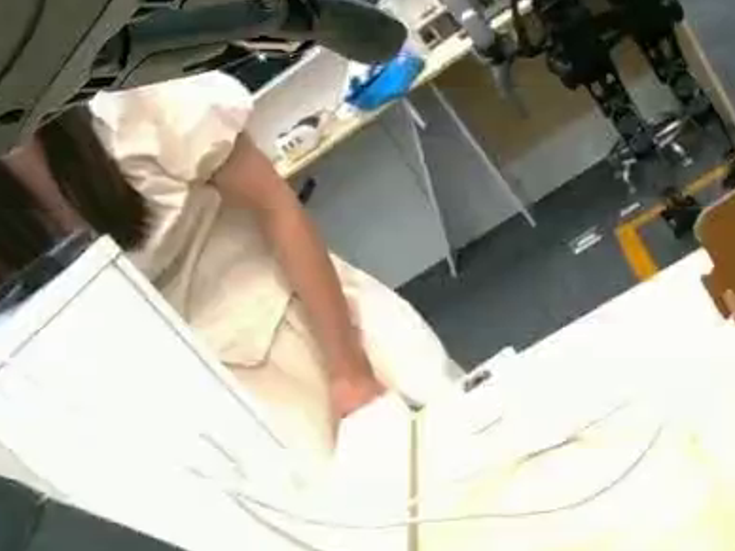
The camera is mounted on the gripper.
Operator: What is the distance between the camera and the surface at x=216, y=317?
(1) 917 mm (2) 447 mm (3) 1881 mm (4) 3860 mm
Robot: 1
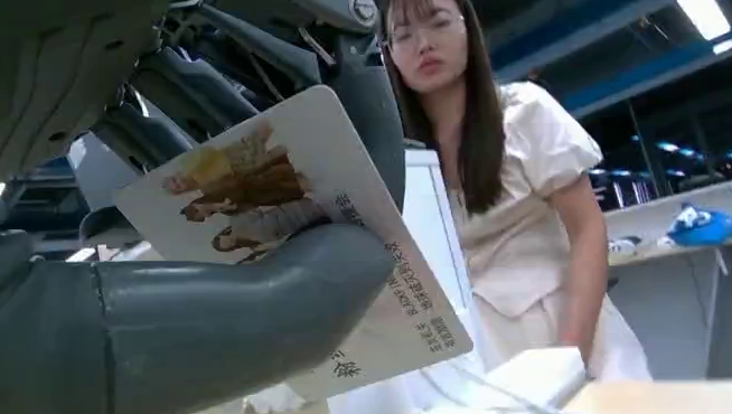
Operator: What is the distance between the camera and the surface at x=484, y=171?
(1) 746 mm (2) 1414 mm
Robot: 1
